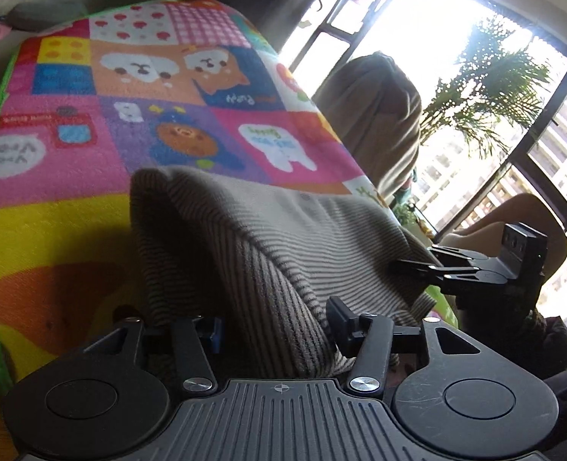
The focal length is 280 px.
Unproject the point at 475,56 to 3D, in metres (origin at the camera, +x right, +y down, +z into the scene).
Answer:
(1.437, -1.303, 1.471)

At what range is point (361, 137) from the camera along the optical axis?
129.3cm

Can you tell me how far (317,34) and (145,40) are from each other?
3.265 meters

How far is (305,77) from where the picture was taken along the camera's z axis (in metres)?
3.072

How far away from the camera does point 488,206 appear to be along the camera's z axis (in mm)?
1761

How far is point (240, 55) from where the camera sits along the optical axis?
554 mm

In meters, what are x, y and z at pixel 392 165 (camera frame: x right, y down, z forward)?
(0.510, -0.303, 1.252)

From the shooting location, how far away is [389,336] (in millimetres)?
85

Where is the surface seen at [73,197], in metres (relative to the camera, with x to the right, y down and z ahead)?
(-0.160, -0.025, 0.174)

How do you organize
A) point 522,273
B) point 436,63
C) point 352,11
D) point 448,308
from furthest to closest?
point 352,11
point 436,63
point 448,308
point 522,273

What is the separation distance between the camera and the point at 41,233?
13.8 centimetres

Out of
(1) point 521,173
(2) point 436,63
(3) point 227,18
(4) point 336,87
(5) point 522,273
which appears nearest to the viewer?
(5) point 522,273

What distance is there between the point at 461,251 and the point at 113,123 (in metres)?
0.471

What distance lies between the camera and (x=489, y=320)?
0.829 ft

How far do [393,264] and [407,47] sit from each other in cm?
272.2

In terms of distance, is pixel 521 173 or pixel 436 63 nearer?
pixel 521 173

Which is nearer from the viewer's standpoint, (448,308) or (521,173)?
(448,308)

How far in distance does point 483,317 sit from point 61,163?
0.452 metres

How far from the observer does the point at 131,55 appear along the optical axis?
39.0 centimetres

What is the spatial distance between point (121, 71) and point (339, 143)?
467 mm

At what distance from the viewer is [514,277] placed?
23.4cm

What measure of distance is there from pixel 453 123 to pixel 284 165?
1917mm

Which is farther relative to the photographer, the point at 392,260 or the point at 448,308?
the point at 448,308
